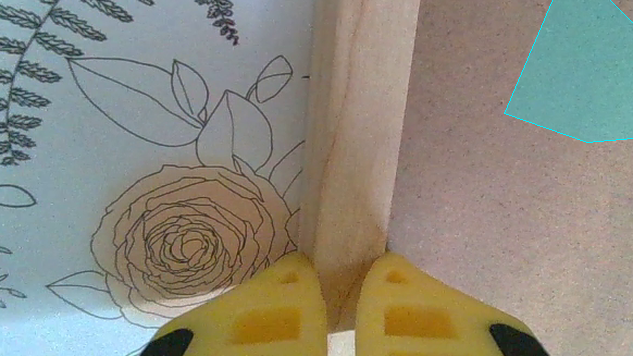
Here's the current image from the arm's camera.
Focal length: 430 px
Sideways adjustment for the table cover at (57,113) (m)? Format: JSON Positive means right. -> {"right_m": -0.051}
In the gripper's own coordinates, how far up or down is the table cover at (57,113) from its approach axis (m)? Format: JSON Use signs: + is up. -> {"up_m": 0.041}
